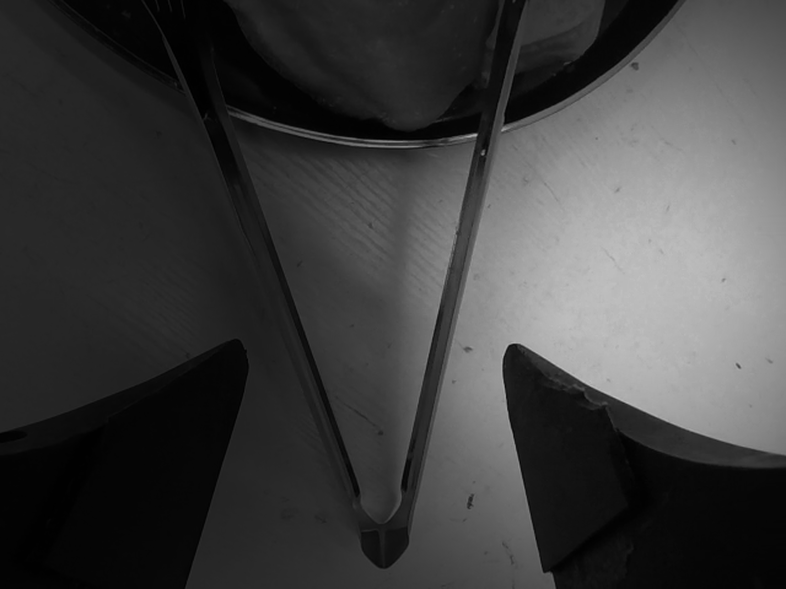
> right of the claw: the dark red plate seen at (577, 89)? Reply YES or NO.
YES
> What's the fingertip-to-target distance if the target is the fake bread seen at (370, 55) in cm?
Measured at the fingertips, my distance to the fake bread seen at (370, 55) is 8.6 centimetres.
